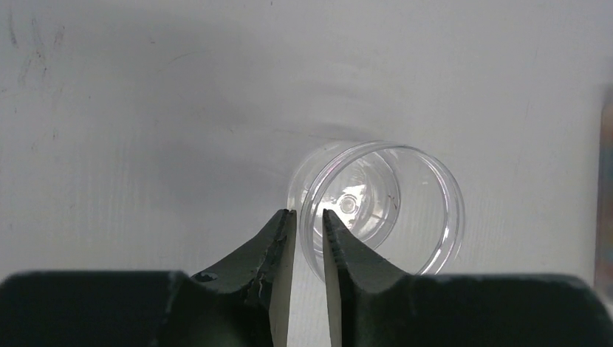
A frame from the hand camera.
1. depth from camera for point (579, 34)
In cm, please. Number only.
25.0
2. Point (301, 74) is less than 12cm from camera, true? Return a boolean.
False
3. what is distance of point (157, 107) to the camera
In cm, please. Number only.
18.7
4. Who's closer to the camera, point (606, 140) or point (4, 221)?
point (4, 221)
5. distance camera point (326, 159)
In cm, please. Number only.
21.1
